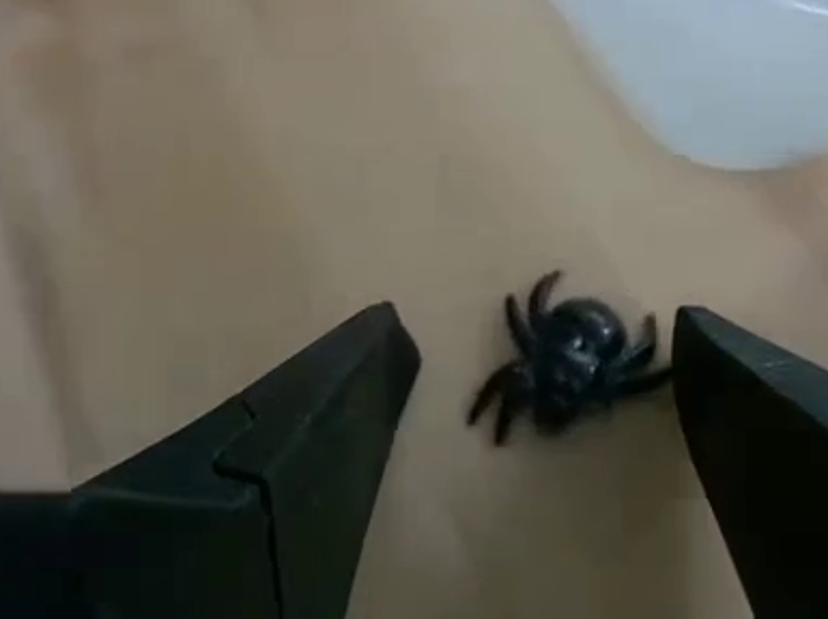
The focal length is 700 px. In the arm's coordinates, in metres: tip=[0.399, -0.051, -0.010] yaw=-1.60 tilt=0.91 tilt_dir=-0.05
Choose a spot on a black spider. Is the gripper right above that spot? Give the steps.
Black spider: pixel (564, 357)
Going straight down, the gripper lands at: (543, 347)
Gap right in the picture: about 0.003 m
Gap up in the picture: about -0.002 m
Picture right, in the arm's axes = (cos(yaw), sin(yaw)) = (cos(-1.60), sin(-1.60)) = (-0.029, -1.000)
Picture up, in the arm's axes = (-sin(yaw), cos(yaw)) = (1.000, -0.029)
Move = gap right * picture right + gap up * picture up = 0.003 * (-0.029, -1.000) + (-0.002) * (1.000, -0.029) = (-0.002, -0.003) m
Goal = tip + move = (0.399, -0.051) + (-0.002, -0.003) = (0.397, -0.054) m
Length of the move = sqrt((-0.002)^2 + (-0.003)^2) = 0.004 m
Lined up (within 0.02 m)? 0.004 < 0.02, so yes
